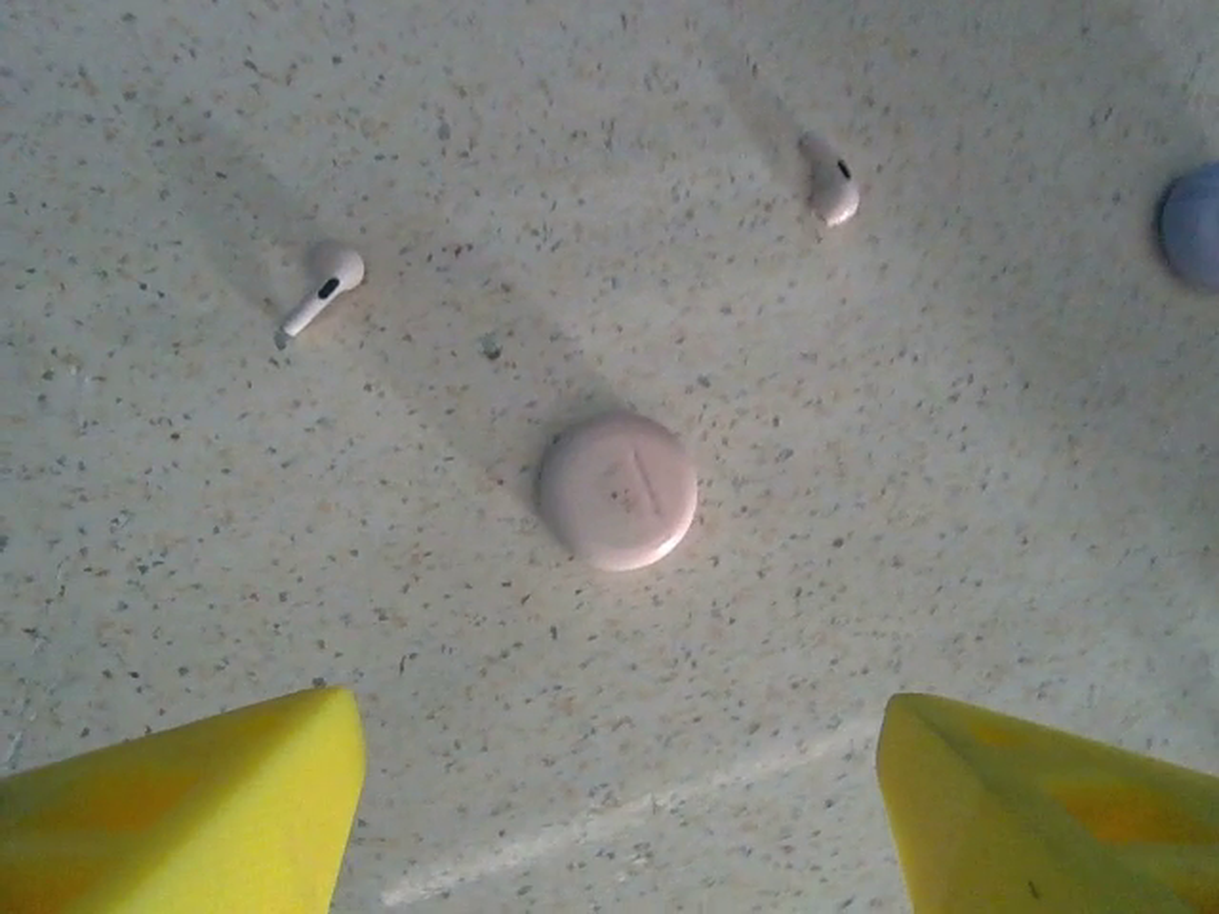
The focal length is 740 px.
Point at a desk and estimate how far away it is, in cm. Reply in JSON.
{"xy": [991, 572], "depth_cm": 27.4}
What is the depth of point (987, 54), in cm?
28.2
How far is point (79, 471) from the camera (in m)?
0.215
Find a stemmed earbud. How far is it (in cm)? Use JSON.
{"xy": [320, 290], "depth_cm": 21.9}
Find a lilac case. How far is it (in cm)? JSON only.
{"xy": [1195, 225], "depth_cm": 28.0}
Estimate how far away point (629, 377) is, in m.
0.249
